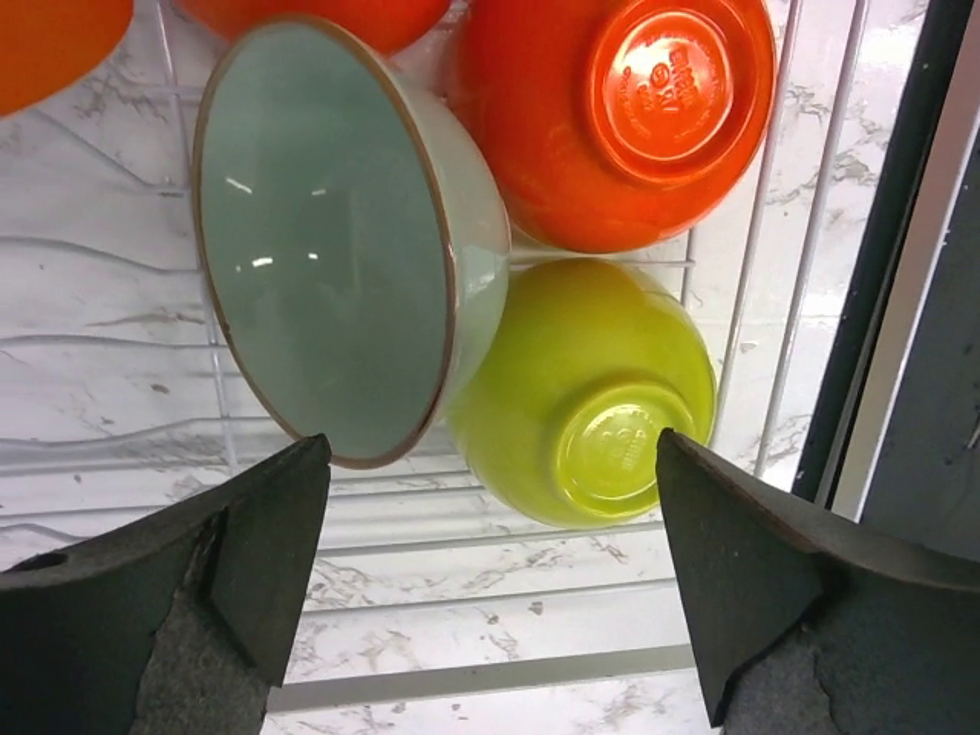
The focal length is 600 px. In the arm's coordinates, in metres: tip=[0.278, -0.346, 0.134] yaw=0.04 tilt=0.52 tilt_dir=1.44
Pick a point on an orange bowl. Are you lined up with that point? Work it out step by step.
Orange bowl: pixel (617, 115)
Where the gripper would land: (477, 362)
Gap right in the picture ~ 0.038 m
Gap up in the picture ~ 0.077 m
Picture right, in the arm's axes = (cos(yaw), sin(yaw)) = (cos(0.04), sin(0.04)) = (0.999, 0.040)
Picture up, in the arm's axes = (-sin(yaw), cos(yaw)) = (-0.040, 0.999)
Move = gap right * picture right + gap up * picture up = 0.038 * (0.999, 0.040) + 0.077 * (-0.040, 0.999) = (0.035, 0.078) m
Target = tip + move = (0.278, -0.346) + (0.035, 0.078) = (0.313, -0.268) m
Length of the move = sqrt(0.035**2 + 0.078**2) = 0.085 m
Lined up (within 0.02 m)? 0.085 >= 0.02, so no
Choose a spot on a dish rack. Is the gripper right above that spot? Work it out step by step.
Dish rack: pixel (437, 593)
Where the gripper would land: (477, 362)
Gap right in the picture ~ -0.020 m
Gap up in the picture ~ -0.157 m
Picture right, in the arm's axes = (cos(yaw), sin(yaw)) = (cos(0.04), sin(0.04)) = (0.999, 0.040)
Picture up, in the arm's axes = (-sin(yaw), cos(yaw)) = (-0.040, 0.999)
Move = gap right * picture right + gap up * picture up = -0.020 * (0.999, 0.040) + (-0.157) * (-0.040, 0.999) = (-0.014, -0.158) m
Target = tip + move = (0.278, -0.346) + (-0.014, -0.158) = (0.264, -0.504) m
Length of the move = sqrt((-0.014)**2 + (-0.158)**2) = 0.159 m
Lined up (within 0.02 m)? 0.159 >= 0.02, so no
